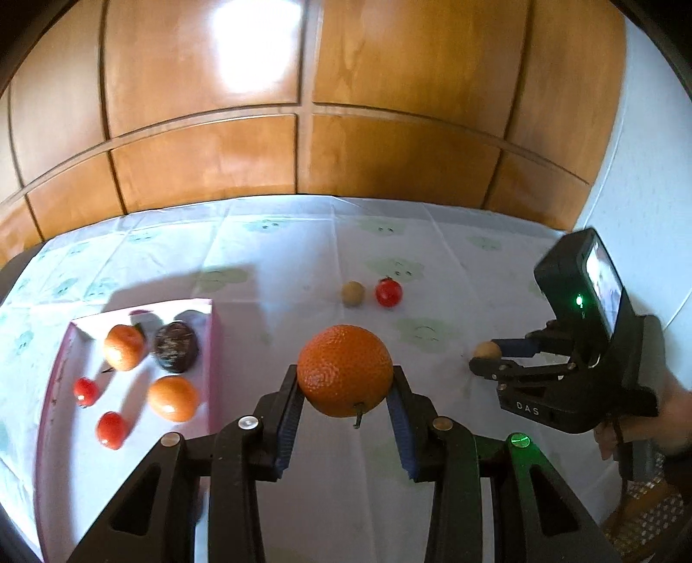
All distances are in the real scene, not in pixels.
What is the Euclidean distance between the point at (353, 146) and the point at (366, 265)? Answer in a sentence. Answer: The point at (353, 146) and the point at (366, 265) are 228 mm apart.
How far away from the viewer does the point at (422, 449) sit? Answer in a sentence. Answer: In this image, the depth of the point at (422, 449) is roughly 66 mm.
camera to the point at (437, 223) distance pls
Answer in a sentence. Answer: The point at (437, 223) lies at roughly 408 mm from the camera.
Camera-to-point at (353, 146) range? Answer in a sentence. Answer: The point at (353, 146) is at a depth of 389 mm.
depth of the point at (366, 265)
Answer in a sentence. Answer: Judging by eye, the point at (366, 265) is 314 mm from the camera.
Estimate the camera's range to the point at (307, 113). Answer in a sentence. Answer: Measured from the camera, the point at (307, 113) is 342 mm away.
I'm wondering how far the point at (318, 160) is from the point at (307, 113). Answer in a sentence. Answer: The 3D distance between the point at (307, 113) and the point at (318, 160) comes to 87 mm.
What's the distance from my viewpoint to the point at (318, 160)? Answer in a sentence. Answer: The z-distance from the camera to the point at (318, 160) is 402 mm.
